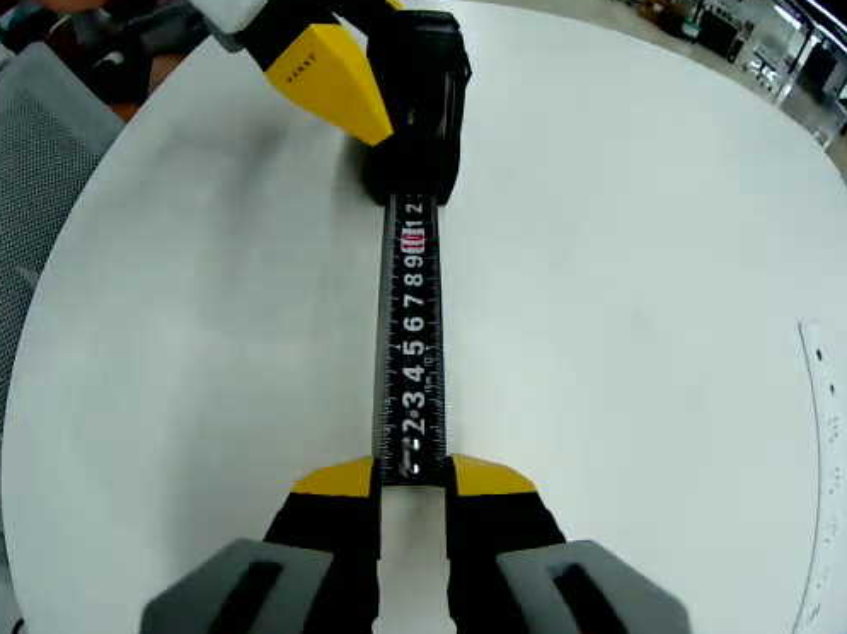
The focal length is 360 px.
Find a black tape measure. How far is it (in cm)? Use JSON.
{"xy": [409, 438], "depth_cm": 11.6}
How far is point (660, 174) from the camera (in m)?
0.209
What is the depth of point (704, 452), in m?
0.123
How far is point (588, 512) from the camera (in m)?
0.115
